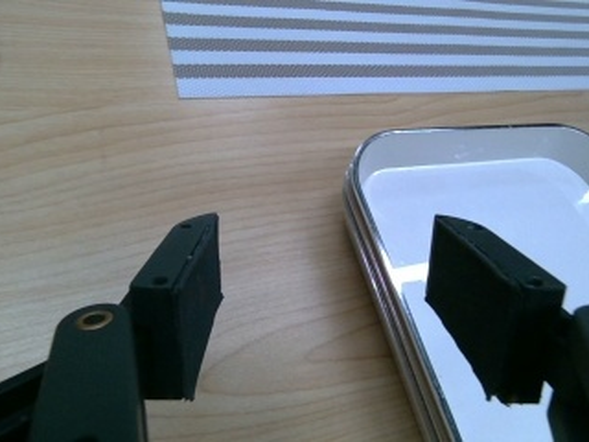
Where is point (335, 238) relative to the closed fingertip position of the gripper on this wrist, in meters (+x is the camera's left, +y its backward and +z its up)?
(-0.010, -0.062, 0.000)

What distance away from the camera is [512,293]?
7.1 cm

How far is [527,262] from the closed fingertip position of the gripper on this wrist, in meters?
0.051

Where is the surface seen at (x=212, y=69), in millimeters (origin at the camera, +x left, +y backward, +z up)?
(44, -215, 82)

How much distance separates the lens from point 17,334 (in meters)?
0.128

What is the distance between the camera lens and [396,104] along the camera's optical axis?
235mm

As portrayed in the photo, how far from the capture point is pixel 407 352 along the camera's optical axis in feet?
0.436

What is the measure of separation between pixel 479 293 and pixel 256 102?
161mm

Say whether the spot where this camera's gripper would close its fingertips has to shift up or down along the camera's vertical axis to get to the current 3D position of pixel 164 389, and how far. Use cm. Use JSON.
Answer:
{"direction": "down", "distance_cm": 2.3}

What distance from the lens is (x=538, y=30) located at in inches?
12.90

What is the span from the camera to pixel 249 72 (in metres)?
0.221

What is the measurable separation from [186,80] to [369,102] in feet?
0.334

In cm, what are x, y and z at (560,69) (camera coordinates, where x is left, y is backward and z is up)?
(-20.1, -30.2, 11.5)

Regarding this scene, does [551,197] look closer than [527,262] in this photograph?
No

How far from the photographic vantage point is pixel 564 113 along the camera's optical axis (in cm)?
27.2

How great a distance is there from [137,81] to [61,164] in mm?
60

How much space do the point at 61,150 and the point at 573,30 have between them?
0.403 metres

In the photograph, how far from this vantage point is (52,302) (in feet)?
0.446

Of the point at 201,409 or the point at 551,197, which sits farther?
the point at 551,197

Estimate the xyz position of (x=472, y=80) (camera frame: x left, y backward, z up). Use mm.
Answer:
(-119, -267, 94)

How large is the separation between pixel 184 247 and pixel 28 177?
11.5 cm

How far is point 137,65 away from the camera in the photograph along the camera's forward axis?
0.204m

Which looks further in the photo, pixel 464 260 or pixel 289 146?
pixel 289 146

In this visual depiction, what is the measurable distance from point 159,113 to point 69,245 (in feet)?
0.253

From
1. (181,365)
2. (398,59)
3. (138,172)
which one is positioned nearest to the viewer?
(181,365)

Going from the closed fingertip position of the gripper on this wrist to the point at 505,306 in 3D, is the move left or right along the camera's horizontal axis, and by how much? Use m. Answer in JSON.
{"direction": "right", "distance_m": 0.030}

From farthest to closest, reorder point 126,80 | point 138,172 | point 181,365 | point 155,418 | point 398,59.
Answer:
point 398,59, point 126,80, point 138,172, point 155,418, point 181,365
